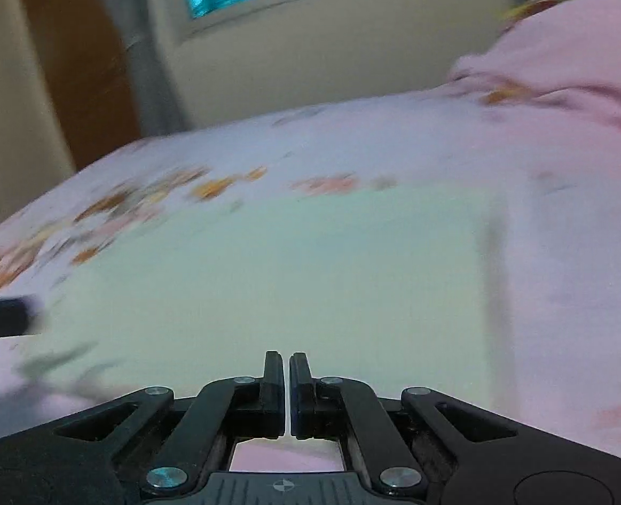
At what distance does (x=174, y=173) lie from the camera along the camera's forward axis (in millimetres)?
722

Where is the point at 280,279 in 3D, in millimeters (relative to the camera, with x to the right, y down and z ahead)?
(-23, 21, 305)

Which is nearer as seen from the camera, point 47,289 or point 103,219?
point 47,289

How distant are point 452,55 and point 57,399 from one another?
5.603 ft

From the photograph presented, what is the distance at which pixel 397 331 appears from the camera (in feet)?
0.750

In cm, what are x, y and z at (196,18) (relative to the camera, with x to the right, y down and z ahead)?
(-55.9, -120.1, 170.0)

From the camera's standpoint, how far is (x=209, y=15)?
5.456 feet

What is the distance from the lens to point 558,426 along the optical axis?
0.146 metres

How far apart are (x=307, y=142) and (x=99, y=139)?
2.081m

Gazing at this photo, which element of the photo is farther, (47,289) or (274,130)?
(274,130)

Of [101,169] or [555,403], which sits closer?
[555,403]

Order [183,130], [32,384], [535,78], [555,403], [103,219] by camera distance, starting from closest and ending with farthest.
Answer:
[555,403] < [32,384] < [535,78] < [103,219] < [183,130]

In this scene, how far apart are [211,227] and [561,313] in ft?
1.166

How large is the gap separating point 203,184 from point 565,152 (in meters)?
0.513

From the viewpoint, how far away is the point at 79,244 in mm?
510

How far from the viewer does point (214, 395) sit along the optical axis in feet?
0.282

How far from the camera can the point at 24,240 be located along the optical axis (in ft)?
2.084

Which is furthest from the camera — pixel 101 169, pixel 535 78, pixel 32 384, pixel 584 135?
pixel 101 169

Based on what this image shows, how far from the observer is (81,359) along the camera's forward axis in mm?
269

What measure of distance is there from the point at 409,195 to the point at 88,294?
0.344 metres

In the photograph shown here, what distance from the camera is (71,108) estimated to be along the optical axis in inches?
83.47

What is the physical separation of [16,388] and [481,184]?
0.472 metres

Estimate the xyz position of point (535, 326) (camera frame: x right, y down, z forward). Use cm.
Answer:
(13.2, 4.2, 20.2)
